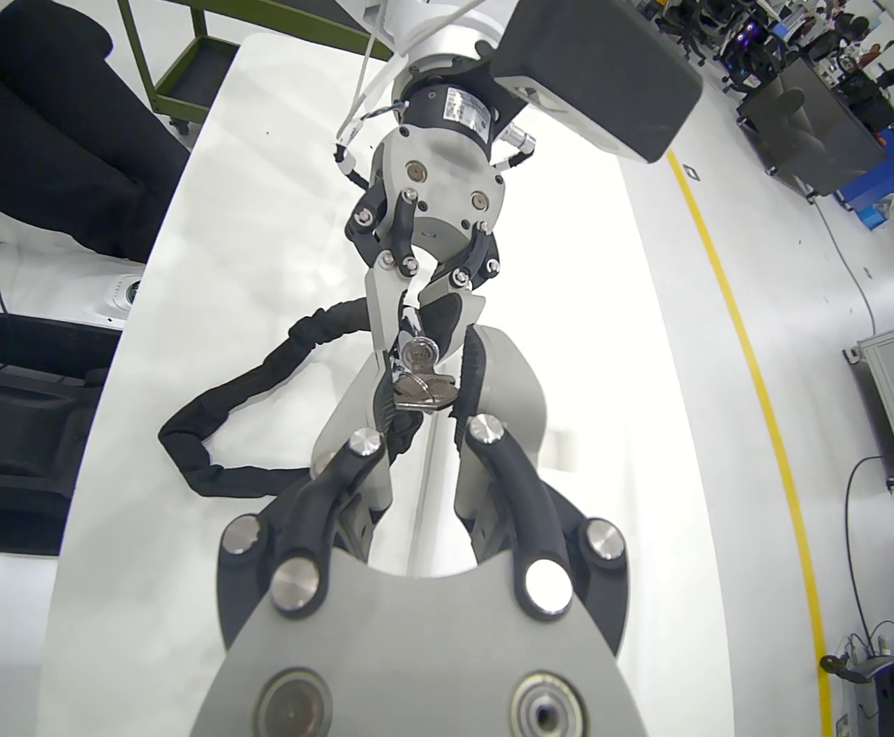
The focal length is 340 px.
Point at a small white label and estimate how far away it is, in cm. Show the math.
Pixel: (461, 108)
Opposite edges: (445, 100), (489, 126)
Apparent size = sqrt((489 - 445)^2 + (126 - 100)^2) = 51 px
Real size ≈ 2.8 cm
Distance from the camera = focal length * real size / apparent size = 340 * 2.8 / 51 = 18.7 cm
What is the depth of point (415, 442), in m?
0.309
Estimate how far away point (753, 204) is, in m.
2.291
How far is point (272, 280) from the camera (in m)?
0.324
